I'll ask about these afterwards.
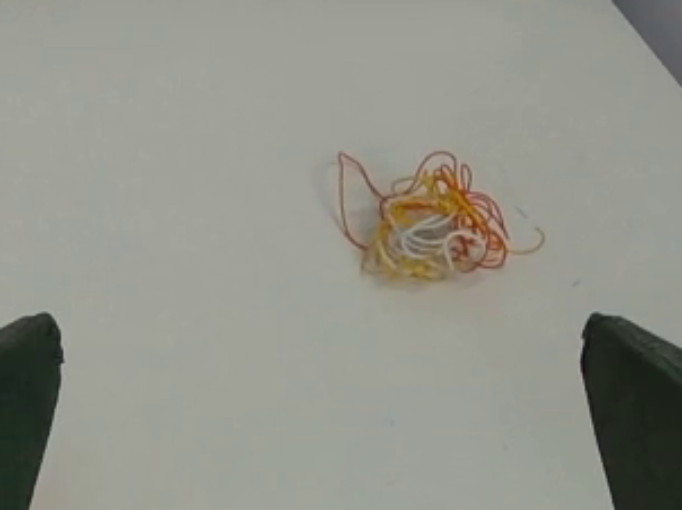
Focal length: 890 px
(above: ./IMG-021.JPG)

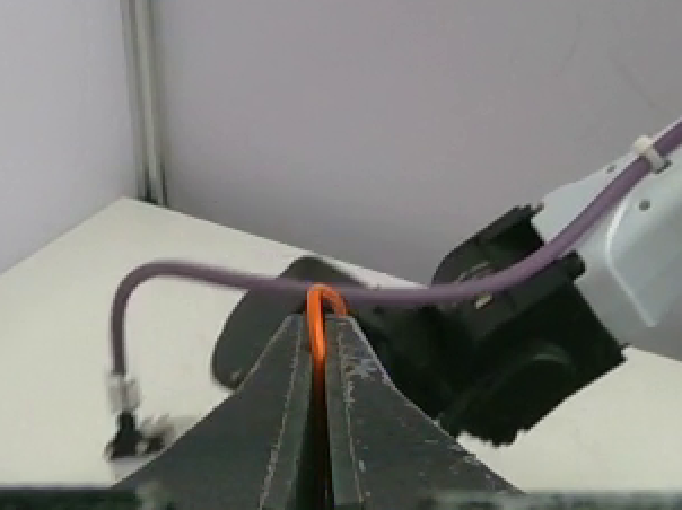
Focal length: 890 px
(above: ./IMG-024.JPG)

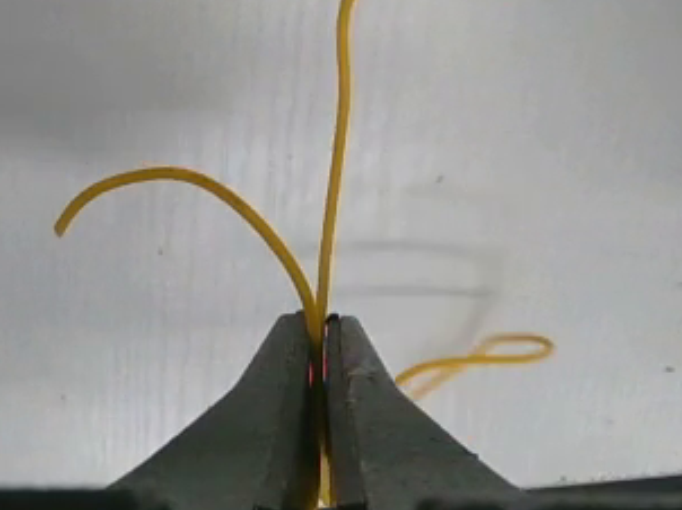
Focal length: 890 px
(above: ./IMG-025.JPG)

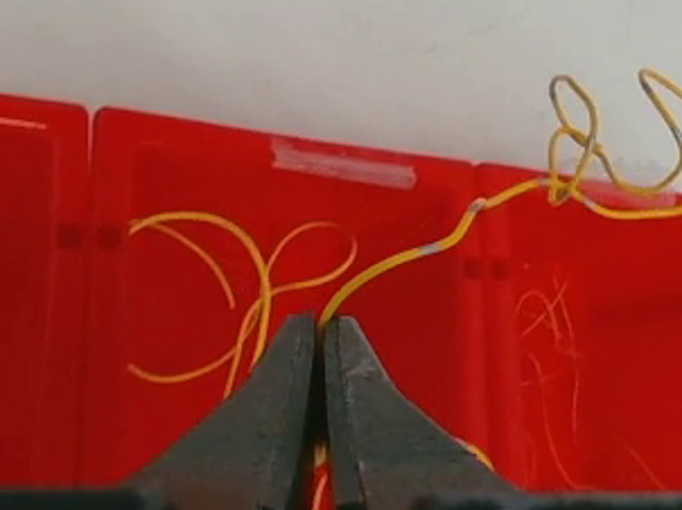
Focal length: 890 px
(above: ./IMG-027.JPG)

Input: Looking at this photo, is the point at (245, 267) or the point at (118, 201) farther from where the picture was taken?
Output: the point at (245, 267)
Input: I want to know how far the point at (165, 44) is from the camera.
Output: about 323 mm
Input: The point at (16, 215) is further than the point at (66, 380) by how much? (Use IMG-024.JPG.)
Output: about 138 mm
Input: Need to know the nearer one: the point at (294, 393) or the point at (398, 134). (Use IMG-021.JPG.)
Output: the point at (294, 393)
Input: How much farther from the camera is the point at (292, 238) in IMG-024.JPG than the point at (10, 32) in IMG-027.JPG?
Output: 753 mm
